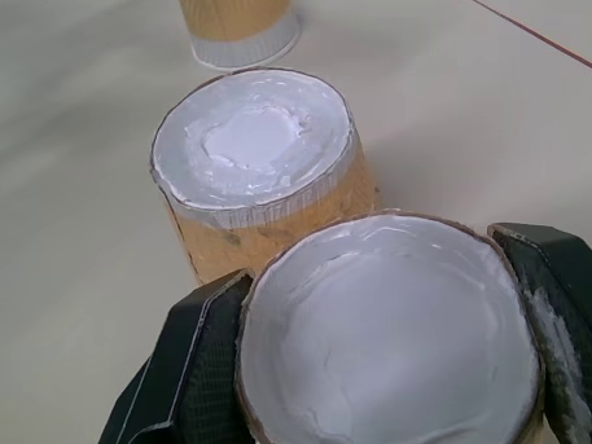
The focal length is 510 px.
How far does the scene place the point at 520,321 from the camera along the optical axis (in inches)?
2.92

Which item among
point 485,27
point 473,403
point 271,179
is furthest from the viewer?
point 485,27

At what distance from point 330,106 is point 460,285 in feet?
0.217

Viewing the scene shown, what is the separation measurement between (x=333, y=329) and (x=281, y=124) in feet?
0.210

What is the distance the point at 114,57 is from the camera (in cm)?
29.8

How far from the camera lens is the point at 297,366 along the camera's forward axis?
8.0 centimetres

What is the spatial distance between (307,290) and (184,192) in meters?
0.051

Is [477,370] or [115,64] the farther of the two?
[115,64]

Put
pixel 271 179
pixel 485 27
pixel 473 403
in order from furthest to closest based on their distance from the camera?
pixel 485 27 → pixel 271 179 → pixel 473 403

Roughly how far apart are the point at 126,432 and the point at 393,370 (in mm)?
38

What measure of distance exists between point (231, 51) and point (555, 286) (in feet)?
0.826

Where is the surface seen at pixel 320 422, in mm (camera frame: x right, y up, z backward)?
(4, -29, -74)

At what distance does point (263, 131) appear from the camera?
131 mm

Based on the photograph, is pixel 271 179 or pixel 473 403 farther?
pixel 271 179

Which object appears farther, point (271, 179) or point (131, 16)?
point (131, 16)

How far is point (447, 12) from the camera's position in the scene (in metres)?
0.298

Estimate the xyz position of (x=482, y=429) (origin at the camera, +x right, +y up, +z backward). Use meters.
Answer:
(0.025, -0.028, -0.067)

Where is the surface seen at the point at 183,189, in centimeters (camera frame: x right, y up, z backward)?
(-2.7, 0.8, -12.7)

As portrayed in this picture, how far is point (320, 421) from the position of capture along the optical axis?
74 mm

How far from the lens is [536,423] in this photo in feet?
0.219

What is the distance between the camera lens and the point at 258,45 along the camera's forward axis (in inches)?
11.22

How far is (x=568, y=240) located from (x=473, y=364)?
23 mm

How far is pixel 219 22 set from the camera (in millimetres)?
280
